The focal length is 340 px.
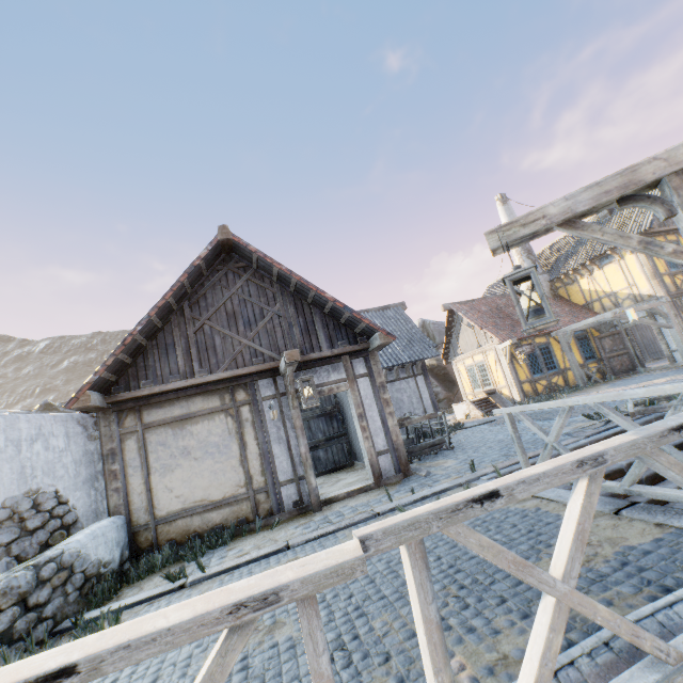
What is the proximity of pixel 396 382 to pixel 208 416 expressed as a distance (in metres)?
8.46

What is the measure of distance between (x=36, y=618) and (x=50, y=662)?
4.60m

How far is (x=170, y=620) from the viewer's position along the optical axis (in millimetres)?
1190

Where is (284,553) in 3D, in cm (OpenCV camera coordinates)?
(-83, 307, 494)

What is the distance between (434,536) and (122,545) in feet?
17.5

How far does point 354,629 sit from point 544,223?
381 cm

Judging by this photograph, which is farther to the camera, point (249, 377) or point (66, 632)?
point (249, 377)

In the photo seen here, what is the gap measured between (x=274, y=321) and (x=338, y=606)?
545 centimetres

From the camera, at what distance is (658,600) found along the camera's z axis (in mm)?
2152

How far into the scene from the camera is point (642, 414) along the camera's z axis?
7293mm

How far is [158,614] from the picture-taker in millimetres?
1230

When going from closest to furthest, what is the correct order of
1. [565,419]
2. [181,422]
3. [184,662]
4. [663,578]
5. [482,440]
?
1. [663,578]
2. [184,662]
3. [565,419]
4. [181,422]
5. [482,440]

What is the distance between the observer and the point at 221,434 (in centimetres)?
694

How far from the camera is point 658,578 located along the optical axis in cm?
245

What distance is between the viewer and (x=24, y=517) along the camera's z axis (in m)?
4.77

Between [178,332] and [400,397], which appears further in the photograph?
[400,397]

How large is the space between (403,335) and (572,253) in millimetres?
11939

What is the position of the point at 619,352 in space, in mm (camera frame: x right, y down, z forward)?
(13483, 543, 16562)

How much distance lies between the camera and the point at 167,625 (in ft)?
3.84

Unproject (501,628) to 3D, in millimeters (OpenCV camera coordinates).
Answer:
(1111, 1996, 2379)

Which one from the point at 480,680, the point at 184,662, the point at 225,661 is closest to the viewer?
the point at 225,661

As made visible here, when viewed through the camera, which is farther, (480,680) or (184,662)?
(184,662)

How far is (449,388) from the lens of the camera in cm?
2342
